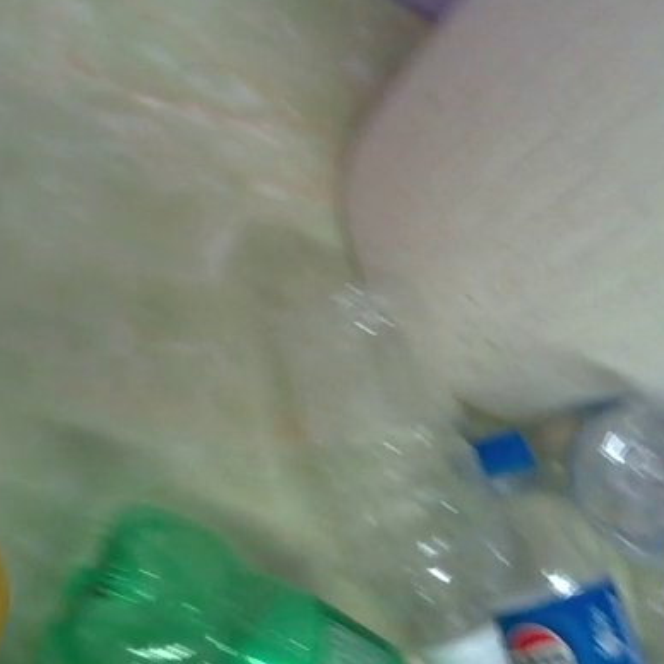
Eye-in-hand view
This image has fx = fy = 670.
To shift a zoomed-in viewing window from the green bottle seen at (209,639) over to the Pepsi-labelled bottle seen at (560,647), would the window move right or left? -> right
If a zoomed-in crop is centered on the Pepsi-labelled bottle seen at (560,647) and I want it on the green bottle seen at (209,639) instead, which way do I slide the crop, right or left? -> left
